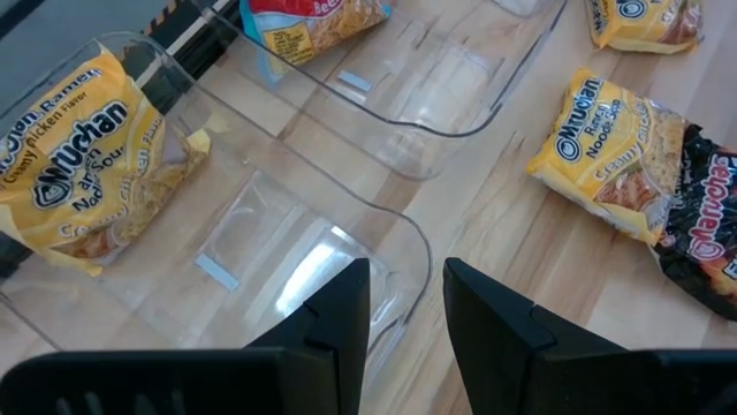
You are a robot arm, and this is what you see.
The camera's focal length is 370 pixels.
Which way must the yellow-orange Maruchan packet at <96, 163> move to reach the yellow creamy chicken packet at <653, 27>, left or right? right
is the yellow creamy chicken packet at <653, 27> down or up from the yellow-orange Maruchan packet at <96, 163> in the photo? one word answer up
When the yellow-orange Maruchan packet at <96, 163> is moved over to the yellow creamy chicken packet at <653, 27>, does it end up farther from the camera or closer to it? farther
